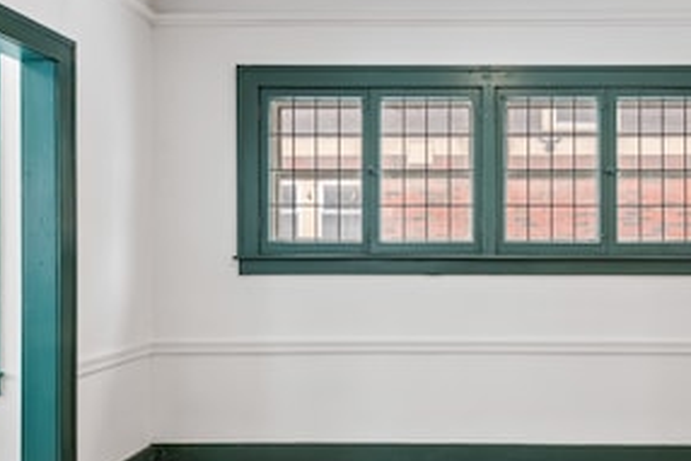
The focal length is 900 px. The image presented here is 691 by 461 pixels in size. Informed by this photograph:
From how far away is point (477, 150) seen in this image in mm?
5332

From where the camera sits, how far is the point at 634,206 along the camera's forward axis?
17.0ft

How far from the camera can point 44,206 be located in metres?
4.35

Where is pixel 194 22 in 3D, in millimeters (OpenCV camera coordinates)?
(-844, -1182, 5549)

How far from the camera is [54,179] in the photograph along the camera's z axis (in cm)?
435

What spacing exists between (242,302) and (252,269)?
208 millimetres

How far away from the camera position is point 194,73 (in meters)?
5.56

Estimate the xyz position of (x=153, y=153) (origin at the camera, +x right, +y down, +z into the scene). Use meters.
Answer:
(-1.10, -0.43, 5.57)

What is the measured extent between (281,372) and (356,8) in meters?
2.16

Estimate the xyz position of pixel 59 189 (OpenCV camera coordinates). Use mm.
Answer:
(-1278, -170, 4361)

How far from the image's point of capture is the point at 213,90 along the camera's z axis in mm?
5546

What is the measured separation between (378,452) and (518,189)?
1765 mm

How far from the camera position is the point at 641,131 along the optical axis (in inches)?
205

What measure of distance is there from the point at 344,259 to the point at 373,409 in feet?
2.95

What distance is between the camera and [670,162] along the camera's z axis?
5176mm

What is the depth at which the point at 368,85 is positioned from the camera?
17.8ft

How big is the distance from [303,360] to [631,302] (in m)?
1.96

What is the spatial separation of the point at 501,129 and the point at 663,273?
1274 mm
